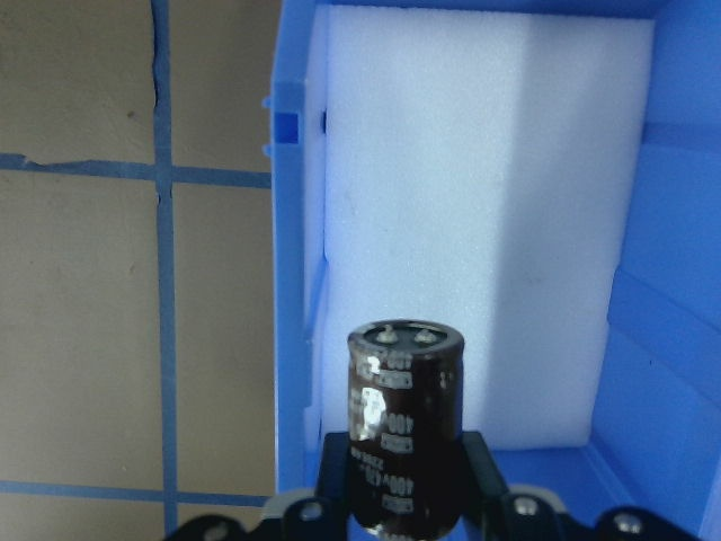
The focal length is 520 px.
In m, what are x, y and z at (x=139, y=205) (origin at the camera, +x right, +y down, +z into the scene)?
(-0.142, -0.038, 0.324)

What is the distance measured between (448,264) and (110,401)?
0.253 metres

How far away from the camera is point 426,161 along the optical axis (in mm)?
292

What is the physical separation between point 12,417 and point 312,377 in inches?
10.70

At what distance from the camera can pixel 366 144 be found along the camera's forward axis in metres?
0.288

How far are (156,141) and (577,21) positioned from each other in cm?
24.7

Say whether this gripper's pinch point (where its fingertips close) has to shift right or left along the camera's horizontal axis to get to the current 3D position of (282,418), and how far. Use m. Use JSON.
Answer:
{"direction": "left", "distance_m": 0.047}

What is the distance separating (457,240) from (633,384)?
12.9cm

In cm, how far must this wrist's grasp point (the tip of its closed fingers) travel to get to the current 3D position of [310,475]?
10.1

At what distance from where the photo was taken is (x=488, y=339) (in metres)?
0.323

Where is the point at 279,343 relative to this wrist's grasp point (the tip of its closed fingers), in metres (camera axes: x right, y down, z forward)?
(-0.046, -0.030, 0.049)

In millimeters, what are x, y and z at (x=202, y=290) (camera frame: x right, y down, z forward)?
(-108, 15, 340)

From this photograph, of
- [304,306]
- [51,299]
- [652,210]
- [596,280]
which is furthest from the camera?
[51,299]

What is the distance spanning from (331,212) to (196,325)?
0.127m

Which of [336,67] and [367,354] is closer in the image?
[367,354]

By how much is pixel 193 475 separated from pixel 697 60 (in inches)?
15.91

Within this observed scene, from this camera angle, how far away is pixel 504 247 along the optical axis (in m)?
0.307

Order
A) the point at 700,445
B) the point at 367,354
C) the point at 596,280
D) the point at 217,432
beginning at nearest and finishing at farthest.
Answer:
the point at 367,354 < the point at 700,445 < the point at 596,280 < the point at 217,432

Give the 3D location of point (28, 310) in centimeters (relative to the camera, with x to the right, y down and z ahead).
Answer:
(-22.4, 2.9, 34.3)

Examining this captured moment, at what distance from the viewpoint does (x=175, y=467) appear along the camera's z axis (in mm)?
380

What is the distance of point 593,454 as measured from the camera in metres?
0.334

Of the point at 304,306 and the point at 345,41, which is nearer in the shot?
the point at 304,306

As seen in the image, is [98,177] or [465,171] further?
[98,177]

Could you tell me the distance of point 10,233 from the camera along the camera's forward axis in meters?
0.327

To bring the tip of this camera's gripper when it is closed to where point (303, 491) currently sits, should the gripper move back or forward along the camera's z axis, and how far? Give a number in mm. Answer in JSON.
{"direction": "back", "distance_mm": 41}

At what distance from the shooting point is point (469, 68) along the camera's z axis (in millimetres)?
279

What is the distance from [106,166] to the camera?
0.316m
